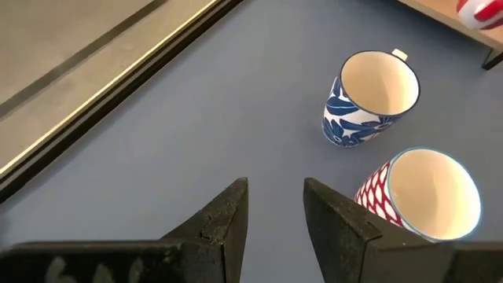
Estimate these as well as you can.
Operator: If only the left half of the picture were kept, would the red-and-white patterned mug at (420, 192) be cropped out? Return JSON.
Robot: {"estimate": "yes"}
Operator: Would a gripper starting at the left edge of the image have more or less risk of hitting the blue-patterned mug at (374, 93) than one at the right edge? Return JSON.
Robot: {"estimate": "less"}
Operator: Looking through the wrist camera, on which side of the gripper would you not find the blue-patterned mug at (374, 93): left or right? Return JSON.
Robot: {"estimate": "left"}
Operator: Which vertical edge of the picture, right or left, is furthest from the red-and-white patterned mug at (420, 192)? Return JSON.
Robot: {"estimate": "left"}
